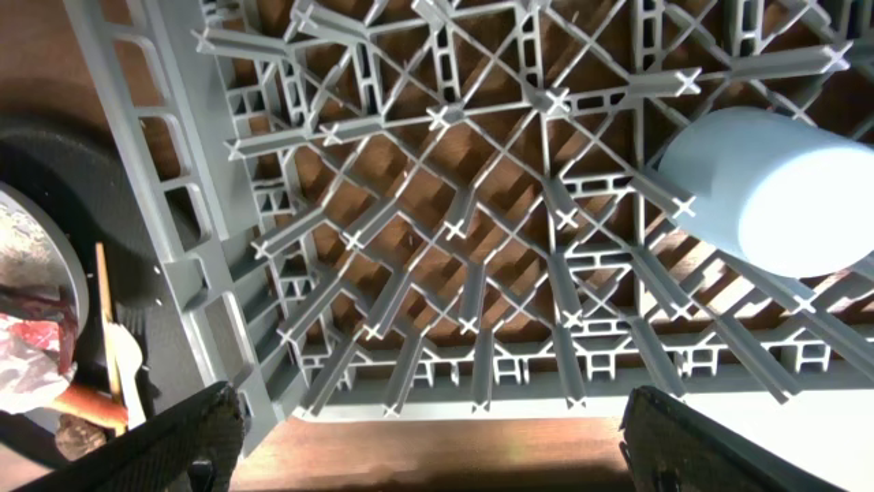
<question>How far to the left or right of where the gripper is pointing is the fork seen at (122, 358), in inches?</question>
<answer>11.1 inches to the left</answer>
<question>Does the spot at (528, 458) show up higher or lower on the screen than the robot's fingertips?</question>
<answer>lower</answer>
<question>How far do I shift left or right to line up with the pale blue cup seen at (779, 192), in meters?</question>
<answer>0.140 meters to the right</answer>
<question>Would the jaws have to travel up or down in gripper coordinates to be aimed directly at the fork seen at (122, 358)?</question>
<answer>down</answer>
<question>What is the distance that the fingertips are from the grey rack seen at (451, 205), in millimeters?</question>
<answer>around 205 millimeters</answer>
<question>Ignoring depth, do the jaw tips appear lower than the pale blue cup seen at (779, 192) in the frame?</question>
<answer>yes</answer>
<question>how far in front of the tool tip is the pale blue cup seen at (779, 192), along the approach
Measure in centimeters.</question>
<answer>around 10.0 centimeters</answer>
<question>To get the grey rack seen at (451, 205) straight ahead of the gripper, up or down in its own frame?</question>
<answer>down</answer>
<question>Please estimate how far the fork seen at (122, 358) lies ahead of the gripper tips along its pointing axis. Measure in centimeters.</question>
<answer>around 24.3 centimeters</answer>
